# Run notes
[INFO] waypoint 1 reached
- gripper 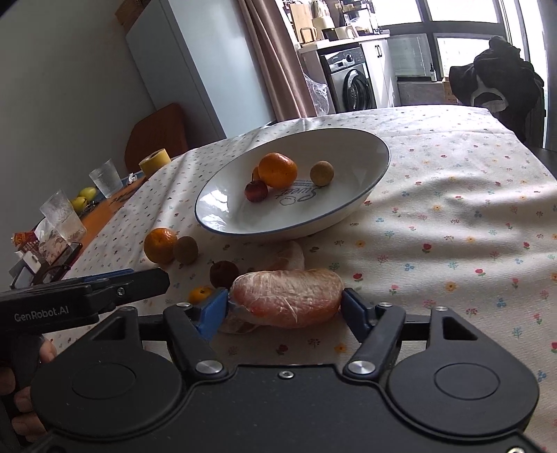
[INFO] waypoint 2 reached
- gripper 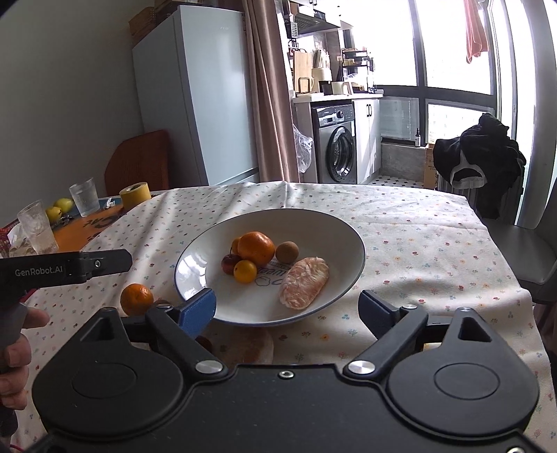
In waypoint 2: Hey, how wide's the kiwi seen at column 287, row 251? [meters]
0.028 m
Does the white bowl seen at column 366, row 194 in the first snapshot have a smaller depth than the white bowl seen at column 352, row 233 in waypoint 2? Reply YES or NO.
YES
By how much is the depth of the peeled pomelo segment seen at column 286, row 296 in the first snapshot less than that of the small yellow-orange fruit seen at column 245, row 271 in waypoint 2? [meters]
0.129 m
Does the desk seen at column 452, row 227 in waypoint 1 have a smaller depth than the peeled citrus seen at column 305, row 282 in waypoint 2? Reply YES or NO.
YES
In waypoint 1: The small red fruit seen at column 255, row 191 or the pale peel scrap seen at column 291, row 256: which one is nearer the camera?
The pale peel scrap
